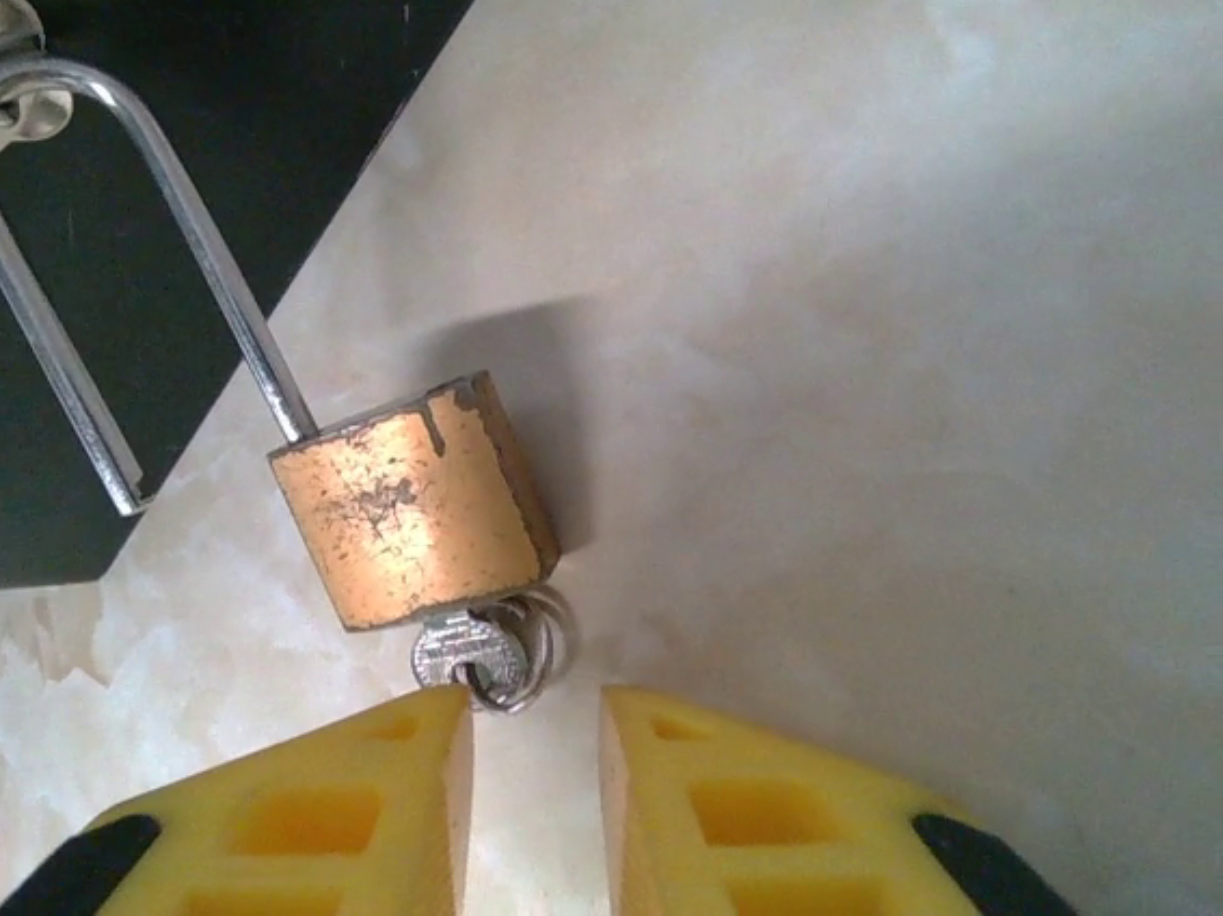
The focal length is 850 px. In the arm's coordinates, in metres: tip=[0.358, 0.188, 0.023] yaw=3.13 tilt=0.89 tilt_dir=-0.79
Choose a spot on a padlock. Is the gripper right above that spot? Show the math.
Padlock: at (413, 506)
Going straight down, the gripper lands at: (603, 708)
Error right in the picture ≈ -0.014 m
Error up in the picture ≈ 0.024 m
Picture right, in the arm's axes = (cos(yaw), sin(yaw)) = (cos(3.13), sin(3.13)) = (-1.000, 0.012)
Picture up, in the arm's axes = (-sin(yaw), cos(yaw)) = (-0.012, -1.000)
Move = error right × picture right + error up × picture up = -0.014 × (-1.000, 0.012) + 0.024 × (-0.012, -1.000) = (0.014, -0.024) m
Target = tip + move = (0.358, 0.188) + (0.014, -0.024) = (0.372, 0.164) m
Length of the move = √(0.014² + (-0.024)²) = 0.028 m
Lined up (within 0.02 m)? 0.028 ≥ 0.02, so no
